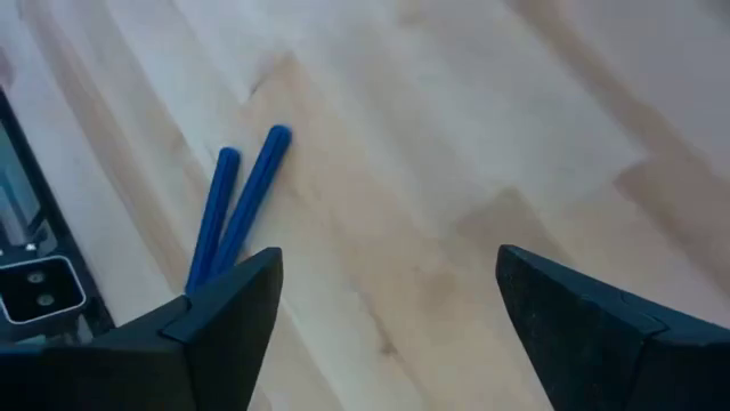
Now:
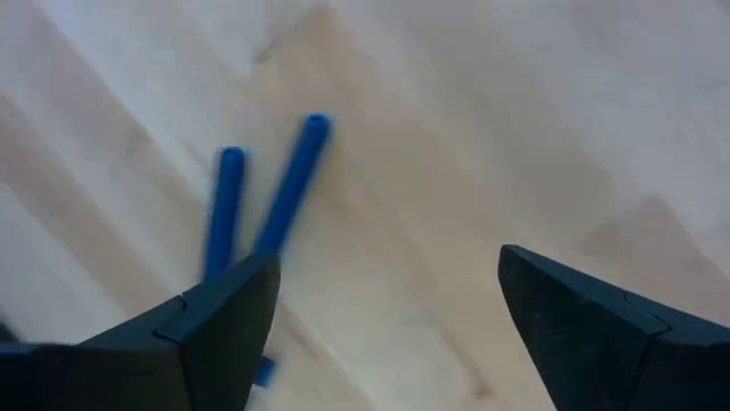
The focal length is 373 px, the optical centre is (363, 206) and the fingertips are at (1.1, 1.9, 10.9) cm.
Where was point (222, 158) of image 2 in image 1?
[223, 155]
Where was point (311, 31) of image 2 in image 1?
[286, 71]
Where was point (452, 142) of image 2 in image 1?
[370, 149]
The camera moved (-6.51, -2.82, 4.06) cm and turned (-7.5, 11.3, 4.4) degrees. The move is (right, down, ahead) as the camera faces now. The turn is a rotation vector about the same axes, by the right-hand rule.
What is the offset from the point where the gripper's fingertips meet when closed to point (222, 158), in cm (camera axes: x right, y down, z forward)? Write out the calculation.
Match in image 1: (223, 155)
Lens distortion: small
Without the rotation = (223, 155) rotated by (7.5, -11.3, -4.4) degrees = (119, 111)
Disparity in x = 119 - 222 = -103 px
Pixels from centre = 119 - 363 = -244 px
Depth = (focal length * move right - pixels from centre * move ahead) / disparity = (373 * (-6.51) - (-244) * 4.06) / (-103) = (-2428.23 - (-990.64)) / (-103) = -1437.59 / (-103) = 14.0 cm
Right of the camera = (x - centre x) * depth / focal length = (222 - 363) * 14.0 / 373 = -5.3 cm
Down from the camera = (y - centre y) * depth / focal length = (158 - 206) * 14.0 / 373 = -1.8 cm
Offset = (right, down, depth) - fingertips = (-5.3, -1.8, 14.0) - (1.1, 1.9, 10.9) = (-6.4, -3.7, 3.1) cm
Between the fingers? no
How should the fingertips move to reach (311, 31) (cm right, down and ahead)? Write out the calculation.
Match in image 1: (286, 71)
Lens distortion: small
Without the rotation = (286, 71) rotated by (7.5, -11.3, -4.4) degrees = (184, 11)
Disparity in x = 184 - 311 = -127 px
Pixels from centre = 184 - 363 = -179 px
Depth = (focal length * move right - pixels from centre * move ahead) / disparity = (373 * (-6.51) - (-179) * 4.06) / (-127) = (-2428.23 - (-726.74)) / (-127) = -1701.49 / (-127) = 13.4 cm
Right of the camera = (x - centre x) * depth / focal length = (311 - 363) * 13.4 / 373 = -1.9 cm
Down from the camera = (y - centre y) * depth / focal length = (31 - 206) * 13.4 / 373 = -6.3 cm
Offset = (right, down, depth) - fingertips = (-1.9, -6.3, 13.4) - (1.1, 1.9, 10.9) = (-3.0, -8.2, 2.5) cm
Between the fingers? no
